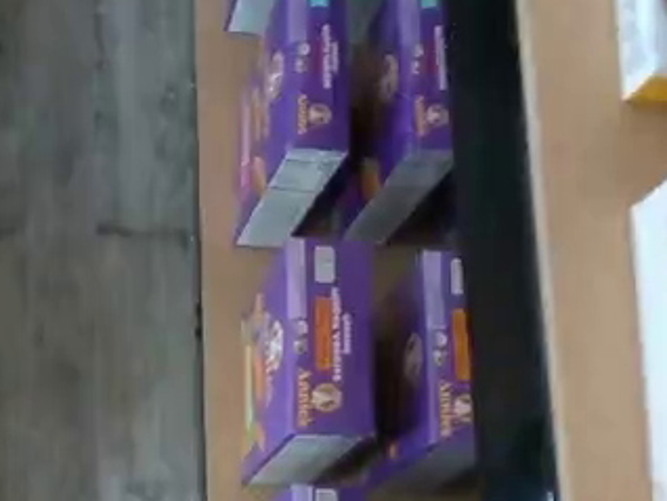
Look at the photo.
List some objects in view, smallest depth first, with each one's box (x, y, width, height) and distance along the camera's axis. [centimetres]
purple snack box: [241, 237, 134, 247], 83.8 cm
purple snack box: [367, 249, 109, 242], 86.2 cm

